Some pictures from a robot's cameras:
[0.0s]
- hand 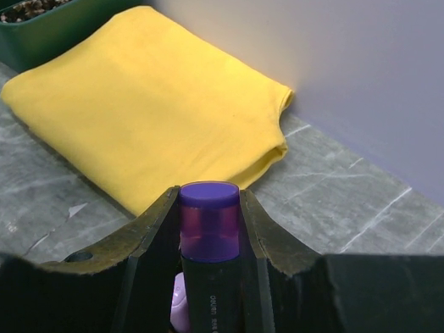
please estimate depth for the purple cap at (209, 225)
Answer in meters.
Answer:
0.130 meters
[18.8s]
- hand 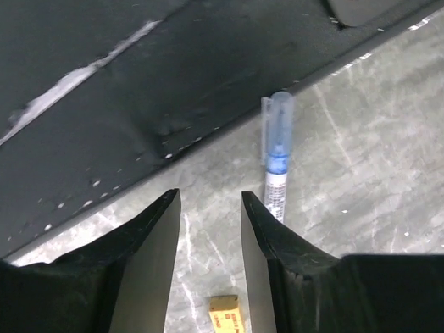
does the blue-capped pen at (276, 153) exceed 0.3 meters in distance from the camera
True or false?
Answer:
false
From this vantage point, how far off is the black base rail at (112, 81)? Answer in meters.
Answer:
0.168 meters
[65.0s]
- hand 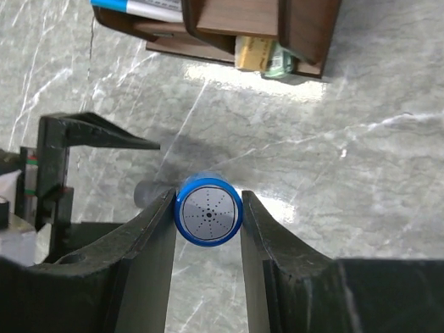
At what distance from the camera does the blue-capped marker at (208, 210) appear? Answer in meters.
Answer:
0.120 meters
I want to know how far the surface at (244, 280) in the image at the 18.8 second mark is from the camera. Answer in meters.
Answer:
0.240 meters
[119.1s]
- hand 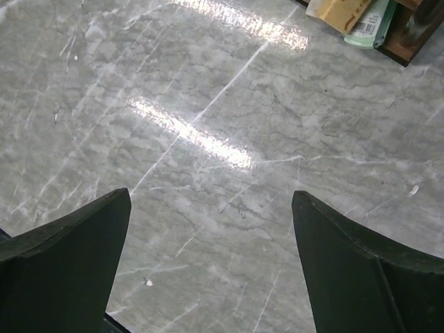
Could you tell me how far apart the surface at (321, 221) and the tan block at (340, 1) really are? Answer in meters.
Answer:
0.146 meters
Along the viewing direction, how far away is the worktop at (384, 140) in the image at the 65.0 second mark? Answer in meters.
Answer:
0.268 meters
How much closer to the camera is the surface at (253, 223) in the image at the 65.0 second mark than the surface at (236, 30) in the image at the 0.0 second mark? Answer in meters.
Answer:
0.340 meters
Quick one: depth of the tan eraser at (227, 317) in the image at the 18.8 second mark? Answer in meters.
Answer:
0.241 meters
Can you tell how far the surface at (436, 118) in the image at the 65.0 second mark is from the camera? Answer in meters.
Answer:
0.249 meters
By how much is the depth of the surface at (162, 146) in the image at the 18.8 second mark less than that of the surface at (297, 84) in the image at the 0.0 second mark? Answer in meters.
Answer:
0.250 meters
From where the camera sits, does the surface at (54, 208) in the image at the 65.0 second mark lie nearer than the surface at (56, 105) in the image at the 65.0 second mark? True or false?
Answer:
true
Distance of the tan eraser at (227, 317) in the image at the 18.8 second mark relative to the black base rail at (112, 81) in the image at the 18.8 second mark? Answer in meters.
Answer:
0.178 meters
